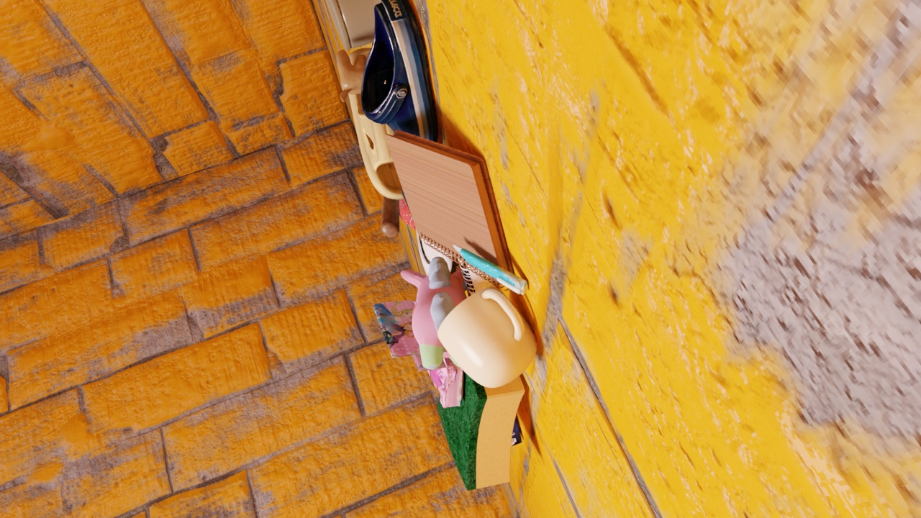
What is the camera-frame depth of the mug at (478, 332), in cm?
79.0
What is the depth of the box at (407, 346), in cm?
110.4
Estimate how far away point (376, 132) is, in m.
1.02
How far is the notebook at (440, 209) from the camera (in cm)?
82.2
